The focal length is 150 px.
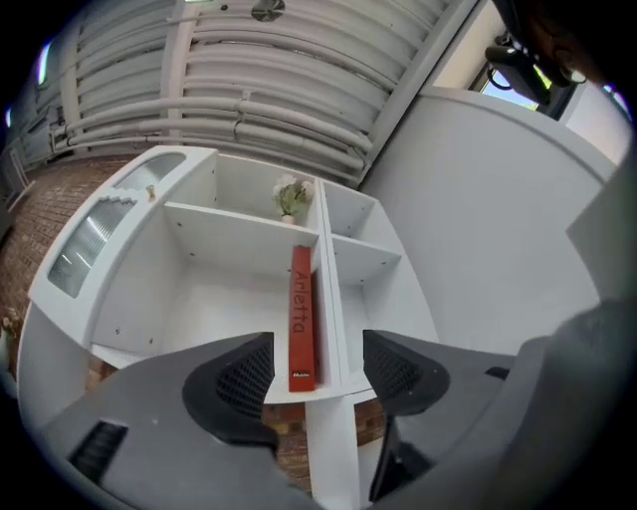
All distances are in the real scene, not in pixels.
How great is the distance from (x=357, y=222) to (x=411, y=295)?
17.61 inches

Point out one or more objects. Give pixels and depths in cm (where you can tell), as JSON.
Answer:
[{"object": "plain white wall", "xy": [498, 219]}, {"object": "red-brown brick wall", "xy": [30, 215]}, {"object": "small pale-green sprig", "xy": [290, 198], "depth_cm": 48.8}, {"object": "slim red book", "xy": [302, 315], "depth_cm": 22.9}, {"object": "white upright panel", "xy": [329, 298], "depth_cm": 27.3}]

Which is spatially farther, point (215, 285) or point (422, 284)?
point (422, 284)

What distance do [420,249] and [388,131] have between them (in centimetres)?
107.5

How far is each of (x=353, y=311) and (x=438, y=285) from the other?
1.518 ft

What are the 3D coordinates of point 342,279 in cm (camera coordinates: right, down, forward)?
(9.0, 9.5, 56.7)

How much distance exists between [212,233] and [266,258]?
0.16m

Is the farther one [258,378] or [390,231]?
[390,231]

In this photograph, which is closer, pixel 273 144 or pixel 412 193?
pixel 412 193

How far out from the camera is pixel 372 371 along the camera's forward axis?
0.07m

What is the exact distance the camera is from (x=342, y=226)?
0.76 meters

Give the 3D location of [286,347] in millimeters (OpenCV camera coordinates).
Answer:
(-99, 276, 400)

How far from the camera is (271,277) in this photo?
0.51 m

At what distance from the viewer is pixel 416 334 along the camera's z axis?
35.8cm

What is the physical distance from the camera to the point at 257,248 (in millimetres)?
395

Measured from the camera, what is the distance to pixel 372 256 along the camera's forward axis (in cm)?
46.1

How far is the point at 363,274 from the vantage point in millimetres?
550

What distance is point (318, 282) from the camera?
30.4cm
